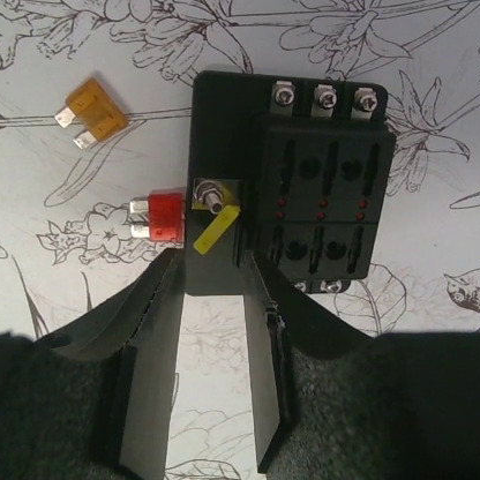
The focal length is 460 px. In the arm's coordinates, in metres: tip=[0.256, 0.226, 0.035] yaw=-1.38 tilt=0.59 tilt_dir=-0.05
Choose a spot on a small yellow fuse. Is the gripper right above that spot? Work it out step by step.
Small yellow fuse: pixel (90, 104)
Spot straight below the gripper: (200, 252)
Offset right in the picture ≈ -0.034 m
Offset up in the picture ≈ 0.048 m
Picture right, in the arm's axes = (cos(yaw), sin(yaw)) = (cos(-1.38), sin(-1.38)) = (0.190, -0.982)
Picture up, in the arm's axes = (-sin(yaw), cos(yaw)) = (0.982, 0.190)
Move = offset right * picture right + offset up * picture up = -0.034 * (0.190, -0.982) + 0.048 * (0.982, 0.190) = (0.041, 0.043) m
Target = tip + move = (0.256, 0.226) + (0.041, 0.043) = (0.297, 0.269) m
Distance to move = sqrt(0.041^2 + 0.043^2) = 0.059 m
Lined up (within 0.02 m)? 0.059 >= 0.02, so no
